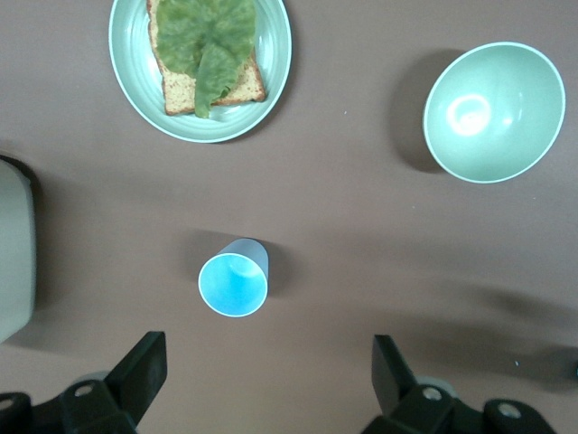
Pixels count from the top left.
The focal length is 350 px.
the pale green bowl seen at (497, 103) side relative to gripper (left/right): right
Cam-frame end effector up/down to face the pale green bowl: up
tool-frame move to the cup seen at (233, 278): left: 2.6in / down: 1.5in / forward: 11.6in
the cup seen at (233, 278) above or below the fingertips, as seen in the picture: above
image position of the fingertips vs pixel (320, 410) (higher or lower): higher
